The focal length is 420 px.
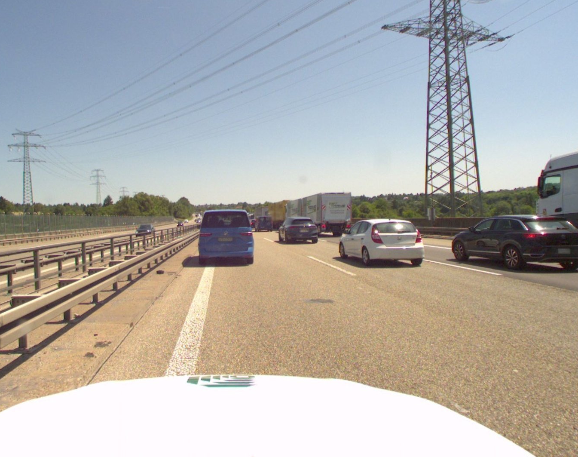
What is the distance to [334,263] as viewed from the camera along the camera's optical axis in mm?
14457

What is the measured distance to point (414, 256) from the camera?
44.0 feet

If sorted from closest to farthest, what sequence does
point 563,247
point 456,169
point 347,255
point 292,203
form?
1. point 563,247
2. point 347,255
3. point 292,203
4. point 456,169

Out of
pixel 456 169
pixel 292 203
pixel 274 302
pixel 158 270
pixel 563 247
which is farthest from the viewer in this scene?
pixel 456 169

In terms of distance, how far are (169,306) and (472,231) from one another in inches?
439

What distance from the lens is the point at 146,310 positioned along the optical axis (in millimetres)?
6578

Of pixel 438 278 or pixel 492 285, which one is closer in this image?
pixel 492 285

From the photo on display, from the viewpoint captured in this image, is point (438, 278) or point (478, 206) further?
point (478, 206)

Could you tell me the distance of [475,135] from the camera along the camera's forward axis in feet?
259

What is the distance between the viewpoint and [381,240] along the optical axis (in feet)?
44.2

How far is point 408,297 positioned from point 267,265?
240 inches

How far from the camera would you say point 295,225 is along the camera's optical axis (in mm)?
26062

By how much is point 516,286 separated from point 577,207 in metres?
8.14

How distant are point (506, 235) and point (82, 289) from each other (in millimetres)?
12008

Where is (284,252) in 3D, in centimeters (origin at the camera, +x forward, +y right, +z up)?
(1970, -40, -108)

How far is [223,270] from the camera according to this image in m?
12.4

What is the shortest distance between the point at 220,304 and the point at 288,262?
24.6 ft

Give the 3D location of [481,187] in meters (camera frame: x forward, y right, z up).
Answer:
(79.19, 32.05, 7.05)

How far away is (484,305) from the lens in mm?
7835

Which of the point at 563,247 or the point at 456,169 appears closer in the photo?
the point at 563,247

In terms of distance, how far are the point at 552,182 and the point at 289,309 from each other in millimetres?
14127

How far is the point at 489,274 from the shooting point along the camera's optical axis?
468 inches

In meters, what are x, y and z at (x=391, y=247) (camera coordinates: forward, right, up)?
(13.26, 2.91, -0.55)
